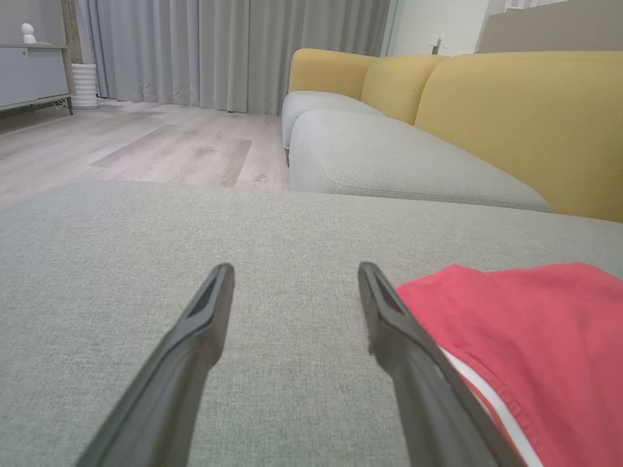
So how far away from us is pixel (431, 43) in this picture? Use a full sentence.
Answer: Pixel (431, 43) sits 225.7 centimeters from the camera.
Guess how far pixel (246, 372) is from the lens. Use a full sentence.
Answer: The picture puts pixel (246, 372) at a depth of 18.5 centimeters.
From the camera's point of view, is pixel (265, 288) more than 50 centimeters away?
Answer: no
Length of the straight line joining pixel (265, 288) and pixel (246, 372)? Use a full sentence.
Answer: The distance of pixel (265, 288) from pixel (246, 372) is about 7.5 centimeters.
Of the two, pixel (460, 39) and pixel (137, 343), which one is farther back? Use a full sentence.
Answer: Given pixel (460, 39) and pixel (137, 343), the farther one from the lens is pixel (460, 39).
Distance from camera to pixel (246, 377): does it exceed 8 centimeters?
Answer: yes
How far are pixel (460, 39) and pixel (132, 109) from each other? Use a full sentence.
Answer: From pixel (460, 39) to pixel (132, 109) it is 271.5 centimeters.
